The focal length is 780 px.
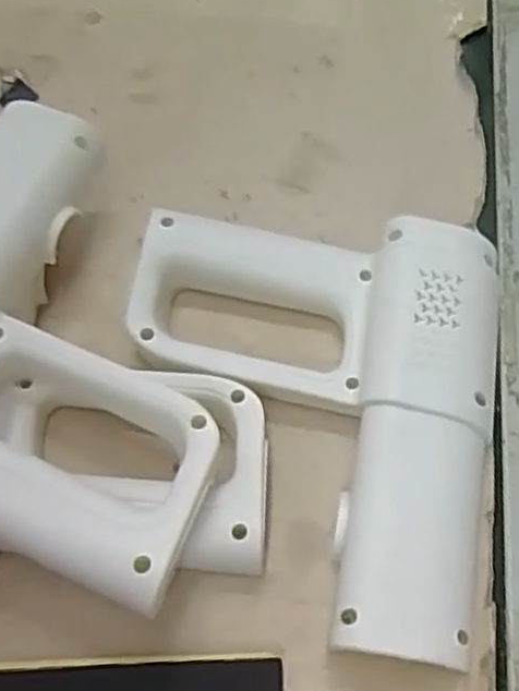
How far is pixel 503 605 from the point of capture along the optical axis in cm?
34.1

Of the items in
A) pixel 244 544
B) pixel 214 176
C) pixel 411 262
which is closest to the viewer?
pixel 244 544

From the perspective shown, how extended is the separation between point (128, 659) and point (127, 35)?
34.8 centimetres

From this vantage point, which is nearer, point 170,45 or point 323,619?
point 323,619

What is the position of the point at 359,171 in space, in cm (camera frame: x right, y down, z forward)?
(5.7, -9.7, 43.7)

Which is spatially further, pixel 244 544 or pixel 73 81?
pixel 73 81

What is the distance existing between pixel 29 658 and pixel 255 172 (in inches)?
10.55

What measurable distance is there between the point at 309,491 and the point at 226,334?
100 mm

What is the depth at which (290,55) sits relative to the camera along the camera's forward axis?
470 millimetres

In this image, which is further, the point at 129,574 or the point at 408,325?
the point at 408,325

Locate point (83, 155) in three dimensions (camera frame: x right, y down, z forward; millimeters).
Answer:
(-86, -94, 398)

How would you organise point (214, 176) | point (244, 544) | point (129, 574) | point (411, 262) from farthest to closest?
point (214, 176), point (411, 262), point (244, 544), point (129, 574)

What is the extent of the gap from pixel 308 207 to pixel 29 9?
21.6 cm

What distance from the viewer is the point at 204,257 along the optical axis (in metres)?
0.396

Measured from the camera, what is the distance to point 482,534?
34.3 cm

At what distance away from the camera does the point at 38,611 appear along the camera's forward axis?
1.154 ft

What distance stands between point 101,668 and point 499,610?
0.568 feet

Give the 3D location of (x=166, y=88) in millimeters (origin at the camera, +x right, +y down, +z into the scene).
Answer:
(-53, -150, 466)

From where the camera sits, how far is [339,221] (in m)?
0.427

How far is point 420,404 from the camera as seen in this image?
0.350 m

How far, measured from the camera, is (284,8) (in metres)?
0.484

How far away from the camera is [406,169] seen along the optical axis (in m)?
0.430

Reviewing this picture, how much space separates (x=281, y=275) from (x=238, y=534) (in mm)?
130
